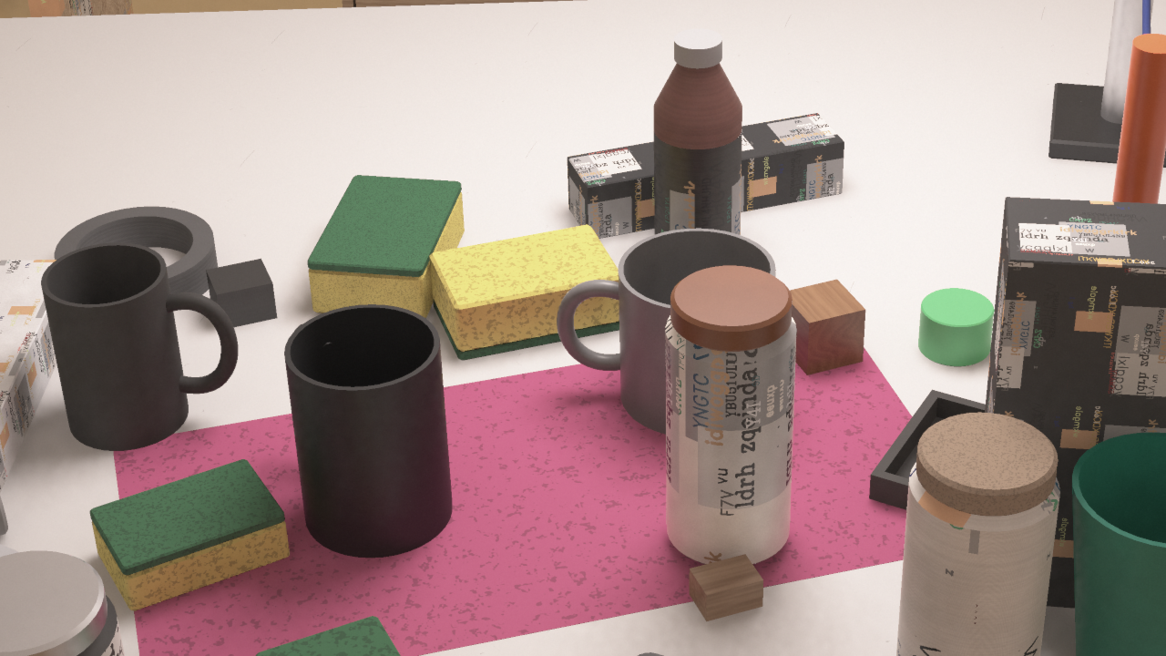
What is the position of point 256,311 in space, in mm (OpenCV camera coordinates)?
(-206, -11, 1311)

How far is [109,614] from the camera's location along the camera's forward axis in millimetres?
962

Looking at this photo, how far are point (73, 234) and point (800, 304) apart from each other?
48.3 centimetres

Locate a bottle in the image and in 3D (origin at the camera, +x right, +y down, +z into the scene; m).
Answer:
(698, 140), at (0.072, -0.117, 1.295)

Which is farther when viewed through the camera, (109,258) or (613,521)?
(109,258)

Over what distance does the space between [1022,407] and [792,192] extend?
441 millimetres

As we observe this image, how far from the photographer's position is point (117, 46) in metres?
1.665

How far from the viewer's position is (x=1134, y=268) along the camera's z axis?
0.953 meters

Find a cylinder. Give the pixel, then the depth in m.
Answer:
[956, 327], 1.237 m

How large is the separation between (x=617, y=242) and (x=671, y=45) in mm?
306

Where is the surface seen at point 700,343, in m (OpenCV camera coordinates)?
(0.058, 0.008, 1.025)

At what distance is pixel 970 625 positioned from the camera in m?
0.962

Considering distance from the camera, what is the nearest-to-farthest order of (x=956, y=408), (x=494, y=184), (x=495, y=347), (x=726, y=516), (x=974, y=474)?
(x=974, y=474) → (x=726, y=516) → (x=956, y=408) → (x=495, y=347) → (x=494, y=184)

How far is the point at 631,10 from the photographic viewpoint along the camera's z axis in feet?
5.562

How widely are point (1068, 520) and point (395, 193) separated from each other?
528 mm

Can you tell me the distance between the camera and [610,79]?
159.0cm

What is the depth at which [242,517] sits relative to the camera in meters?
1.098

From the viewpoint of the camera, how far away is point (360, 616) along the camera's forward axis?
1.076m

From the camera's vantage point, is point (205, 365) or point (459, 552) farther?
point (205, 365)
